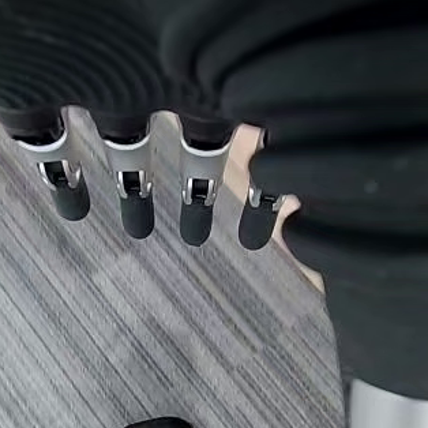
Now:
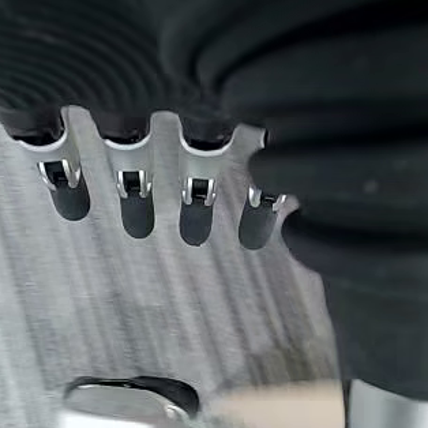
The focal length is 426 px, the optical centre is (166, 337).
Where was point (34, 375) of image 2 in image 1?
out of view
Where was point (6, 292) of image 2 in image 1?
out of view
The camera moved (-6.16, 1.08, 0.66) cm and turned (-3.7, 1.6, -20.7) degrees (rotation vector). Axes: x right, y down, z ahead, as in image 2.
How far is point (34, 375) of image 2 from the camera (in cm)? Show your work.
Same point in image 1: out of view, so can't triangulate
Estimated depth ≈ 59.6 cm
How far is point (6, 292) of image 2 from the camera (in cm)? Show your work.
Same point in image 1: out of view, so can't triangulate
Estimated depth ≈ 60.7 cm
